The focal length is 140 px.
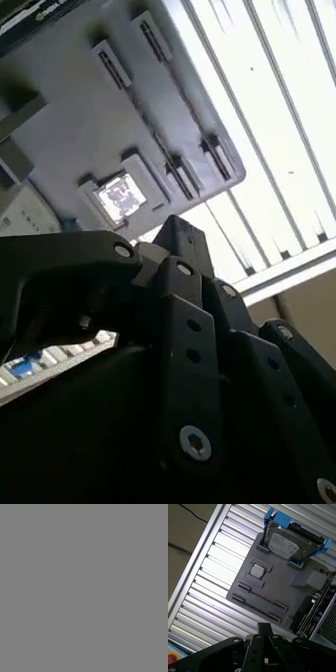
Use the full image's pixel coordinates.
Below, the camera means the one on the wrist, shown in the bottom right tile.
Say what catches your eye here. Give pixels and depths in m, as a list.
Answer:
- gray holder (282, 591): 0.378 m
- slatted table (211, 591): 0.389 m
- hard drive (288, 543): 0.267 m

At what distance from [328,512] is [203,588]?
40.5cm

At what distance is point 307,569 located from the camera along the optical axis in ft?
1.233

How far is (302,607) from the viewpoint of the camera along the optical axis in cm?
33.2

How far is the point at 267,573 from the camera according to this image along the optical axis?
37.7 centimetres

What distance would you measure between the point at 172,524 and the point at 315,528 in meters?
1.220

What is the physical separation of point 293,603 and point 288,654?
1.008 ft

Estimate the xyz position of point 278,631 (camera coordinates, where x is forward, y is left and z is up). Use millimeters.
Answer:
(388, -75, -123)

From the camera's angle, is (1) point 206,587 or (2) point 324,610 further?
(1) point 206,587

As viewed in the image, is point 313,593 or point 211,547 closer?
point 313,593

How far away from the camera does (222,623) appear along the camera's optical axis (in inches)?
15.40

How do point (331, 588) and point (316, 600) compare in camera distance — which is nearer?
point (316, 600)

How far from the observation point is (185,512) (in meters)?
1.169

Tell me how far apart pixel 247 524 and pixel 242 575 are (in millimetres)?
143

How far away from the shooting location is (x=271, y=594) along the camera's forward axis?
0.379 meters

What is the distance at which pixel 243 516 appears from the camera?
14.95 inches

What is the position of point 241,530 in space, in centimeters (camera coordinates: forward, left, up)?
(38.1, 2.8, 15.9)

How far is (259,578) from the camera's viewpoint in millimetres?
374
